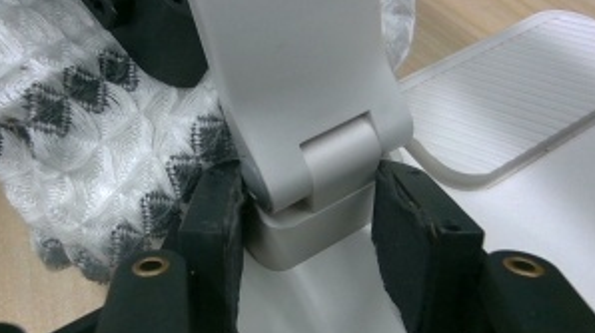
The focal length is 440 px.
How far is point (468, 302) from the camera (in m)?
0.065
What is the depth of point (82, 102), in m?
0.093
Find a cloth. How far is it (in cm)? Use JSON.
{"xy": [66, 116], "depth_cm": 9.2}
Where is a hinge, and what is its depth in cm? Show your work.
Pixel: (318, 176)
Edge pixels: (310, 177), (378, 143)
Span in pixels = sqrt((378 - 310)^2 + (177 - 143)^2) = 76 px
Real span ≈ 1.6 cm
Depth = focal length * real span / span in pixels = 440 * 1.6 / 76 = 9.3 cm
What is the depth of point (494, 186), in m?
0.117
